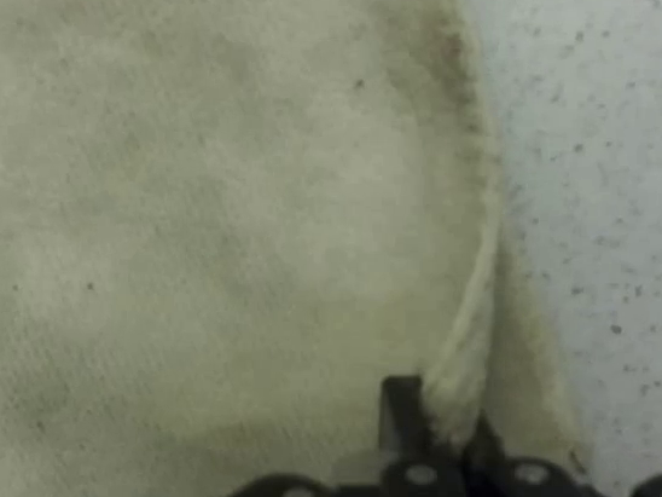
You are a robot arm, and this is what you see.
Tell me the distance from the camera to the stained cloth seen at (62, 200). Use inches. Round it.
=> 7 inches
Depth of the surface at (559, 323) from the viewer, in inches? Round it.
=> 8 inches
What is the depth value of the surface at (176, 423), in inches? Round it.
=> 7 inches
